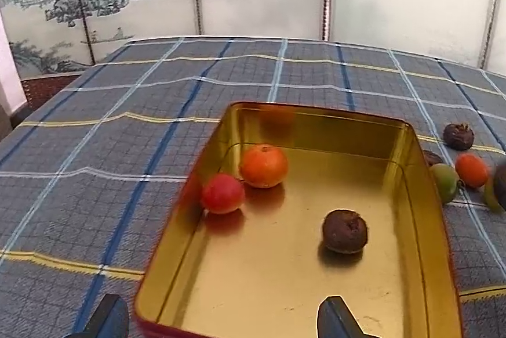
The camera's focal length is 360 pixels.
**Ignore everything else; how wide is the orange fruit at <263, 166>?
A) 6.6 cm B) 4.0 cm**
B

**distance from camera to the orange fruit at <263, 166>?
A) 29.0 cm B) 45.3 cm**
A

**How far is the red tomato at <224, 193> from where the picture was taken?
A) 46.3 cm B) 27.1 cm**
B

